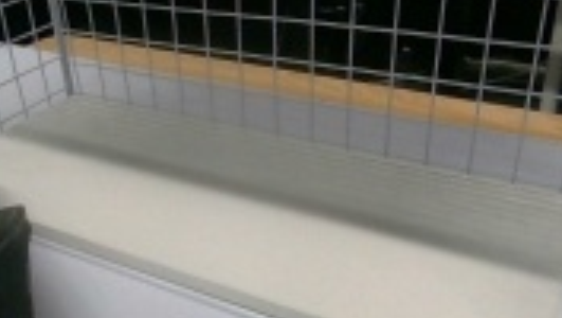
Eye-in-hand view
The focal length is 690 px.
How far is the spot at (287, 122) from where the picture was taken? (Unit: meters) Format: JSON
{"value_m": 0.498}

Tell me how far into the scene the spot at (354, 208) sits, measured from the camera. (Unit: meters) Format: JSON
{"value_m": 0.386}

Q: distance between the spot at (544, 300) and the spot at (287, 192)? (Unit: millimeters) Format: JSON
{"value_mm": 152}

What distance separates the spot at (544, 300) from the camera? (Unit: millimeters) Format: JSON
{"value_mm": 313}

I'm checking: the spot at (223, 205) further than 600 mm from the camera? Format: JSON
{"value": false}

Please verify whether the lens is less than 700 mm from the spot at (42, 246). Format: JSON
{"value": true}

